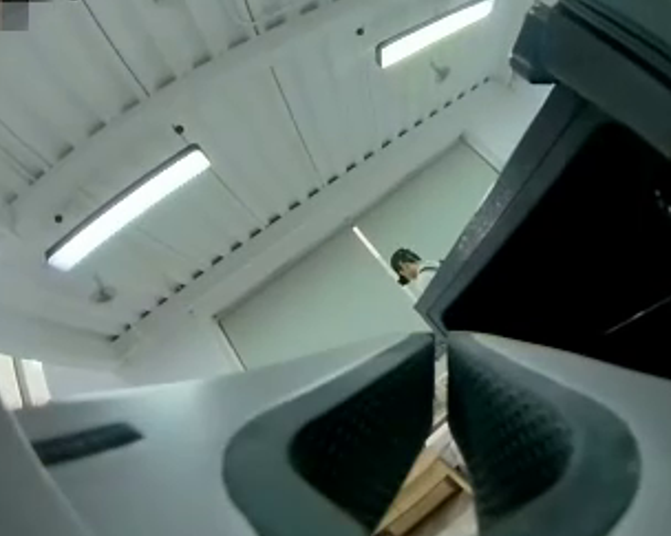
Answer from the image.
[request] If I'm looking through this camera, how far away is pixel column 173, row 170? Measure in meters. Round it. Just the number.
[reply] 1.83
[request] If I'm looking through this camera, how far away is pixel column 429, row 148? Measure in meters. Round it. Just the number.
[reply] 3.40
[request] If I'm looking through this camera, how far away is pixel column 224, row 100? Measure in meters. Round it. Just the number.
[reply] 1.99
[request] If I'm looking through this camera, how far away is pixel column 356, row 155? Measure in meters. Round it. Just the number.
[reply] 3.31
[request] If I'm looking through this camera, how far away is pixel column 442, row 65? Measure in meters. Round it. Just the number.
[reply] 2.28
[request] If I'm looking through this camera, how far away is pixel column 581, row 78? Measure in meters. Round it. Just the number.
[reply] 0.08
